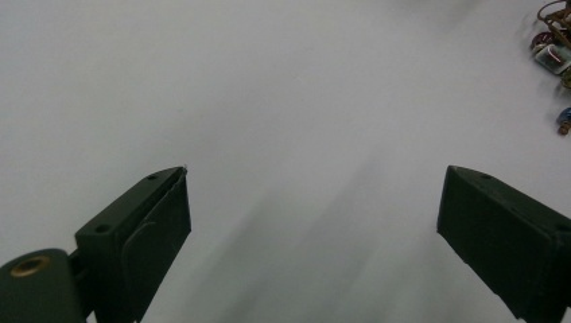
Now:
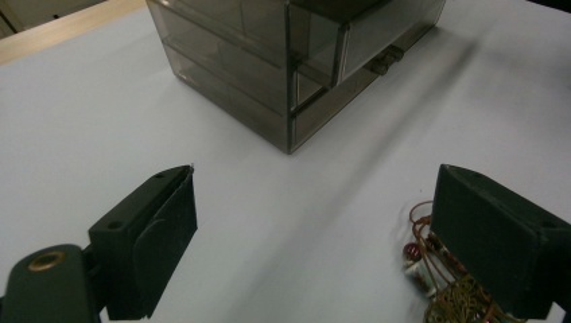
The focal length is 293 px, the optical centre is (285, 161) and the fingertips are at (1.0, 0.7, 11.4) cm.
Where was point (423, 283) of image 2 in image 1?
[556, 59]
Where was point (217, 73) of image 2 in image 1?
out of view
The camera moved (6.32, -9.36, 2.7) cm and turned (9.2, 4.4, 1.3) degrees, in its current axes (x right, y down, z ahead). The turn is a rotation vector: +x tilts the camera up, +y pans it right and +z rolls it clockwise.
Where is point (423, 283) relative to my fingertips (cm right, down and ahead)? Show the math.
Match in image 1: (556, 59)
Lens distortion: small
Without the rotation = (556, 59) rotated by (-9.2, -4.4, -1.3) degrees = (506, 109)
Disparity in y = 109 - 283 = -174 px
Pixels from centre = 109 - 161 = -52 px
Depth = (focal length * move down - pixels from centre * move ahead) / disparity = (293 * (-9.36) - (-52) * 2.7) / (-174) = (-2742.48 - (-140.4)) / (-174) = -2602.08 / (-174) = 15.0 cm
Right of the camera = (x - centre x) * depth / focal length = (423 - 285) * 15.0 / 293 = 7.1 cm
Down from the camera = (y - centre y) * depth / focal length = (283 - 161) * 15.0 / 293 = 6.2 cm
From the fingertips = (right, down, depth) - fingertips = (7.1, 6.2, 15.0) - (1.0, 0.7, 11.4) = (6.1, 5.5, 3.6) cm
Between the fingers? no
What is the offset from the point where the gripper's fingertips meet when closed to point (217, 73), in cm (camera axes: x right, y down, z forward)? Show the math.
Match in image 1: out of view, so can't triangulate
Estimated depth ~ 19.6 cm
Right of the camera = (x - centre x) * depth / focal length = (217 - 285) * 19.6 / 293 = -4.5 cm
Down from the camera = (y - centre y) * depth / focal length = (73 - 161) * 19.6 / 293 = -5.9 cm
From the fingertips = (right, down, depth) - fingertips = (-4.5, -5.9, 19.6) - (1.0, 0.7, 11.4) = (-5.5, -6.6, 8.2) cm
Between the fingers? no
